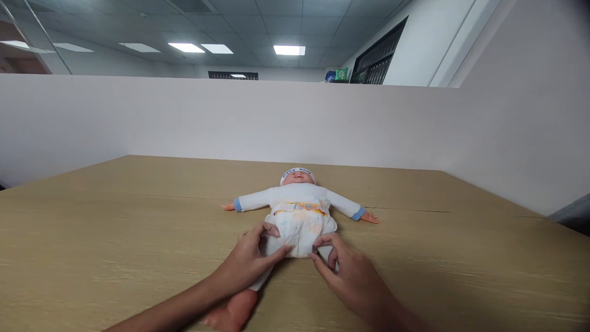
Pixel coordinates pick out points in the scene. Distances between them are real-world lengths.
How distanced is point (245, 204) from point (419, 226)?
20.20 inches

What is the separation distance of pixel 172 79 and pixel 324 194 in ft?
3.135

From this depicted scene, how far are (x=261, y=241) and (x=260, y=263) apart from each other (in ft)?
0.219

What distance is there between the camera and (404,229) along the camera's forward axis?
0.441 meters

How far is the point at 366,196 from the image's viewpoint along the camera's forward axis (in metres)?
0.616

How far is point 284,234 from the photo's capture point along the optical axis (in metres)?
0.303

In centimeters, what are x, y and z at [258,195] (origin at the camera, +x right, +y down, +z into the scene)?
(-11.4, 12.1, 45.8)

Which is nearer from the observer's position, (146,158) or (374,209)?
(374,209)

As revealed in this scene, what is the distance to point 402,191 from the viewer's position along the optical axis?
2.225 feet

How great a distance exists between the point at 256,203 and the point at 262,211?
4.0 cm

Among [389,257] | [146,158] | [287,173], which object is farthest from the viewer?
[146,158]

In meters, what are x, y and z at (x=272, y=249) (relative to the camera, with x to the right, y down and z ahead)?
(-0.046, 0.221, 0.299)

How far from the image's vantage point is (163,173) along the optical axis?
0.919 m

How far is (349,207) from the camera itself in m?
0.444

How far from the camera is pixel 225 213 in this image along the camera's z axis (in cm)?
45.5

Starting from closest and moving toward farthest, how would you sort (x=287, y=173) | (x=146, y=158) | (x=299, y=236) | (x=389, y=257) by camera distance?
(x=299, y=236)
(x=389, y=257)
(x=287, y=173)
(x=146, y=158)

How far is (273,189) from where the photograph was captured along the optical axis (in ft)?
1.542

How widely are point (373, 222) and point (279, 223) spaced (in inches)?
11.48

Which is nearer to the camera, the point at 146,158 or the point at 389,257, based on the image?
the point at 389,257

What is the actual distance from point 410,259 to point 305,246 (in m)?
0.252

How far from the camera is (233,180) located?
3.086 ft

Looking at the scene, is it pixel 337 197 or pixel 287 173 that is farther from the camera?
pixel 287 173

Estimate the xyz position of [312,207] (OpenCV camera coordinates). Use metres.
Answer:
(0.040, 0.133, 0.365)
